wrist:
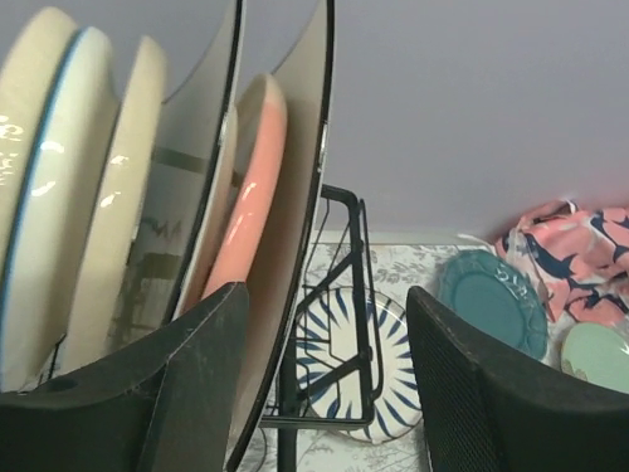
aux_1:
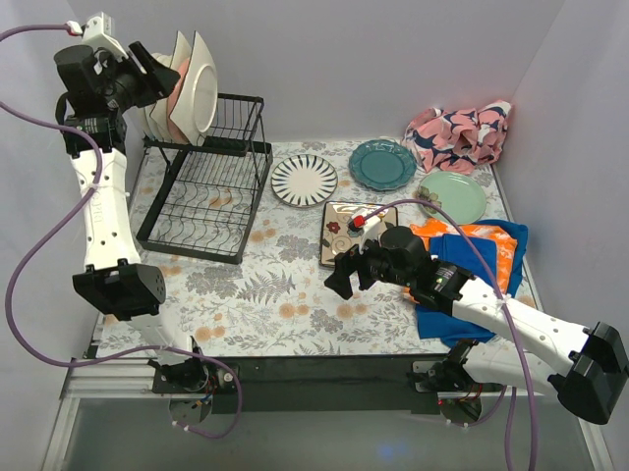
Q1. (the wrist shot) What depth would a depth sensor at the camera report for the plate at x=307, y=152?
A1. 8.2 in

